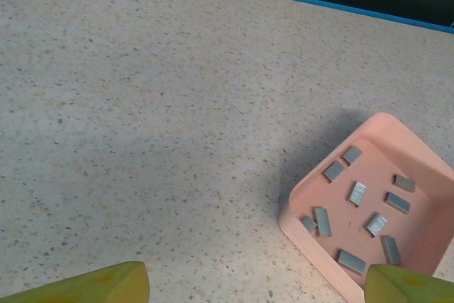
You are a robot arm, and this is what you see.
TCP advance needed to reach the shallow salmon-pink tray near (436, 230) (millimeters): 184
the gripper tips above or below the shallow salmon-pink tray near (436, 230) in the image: below
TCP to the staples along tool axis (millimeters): 210
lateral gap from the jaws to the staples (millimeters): 106 right
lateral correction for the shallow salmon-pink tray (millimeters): 182 right
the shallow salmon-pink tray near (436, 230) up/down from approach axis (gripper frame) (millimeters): 127 down
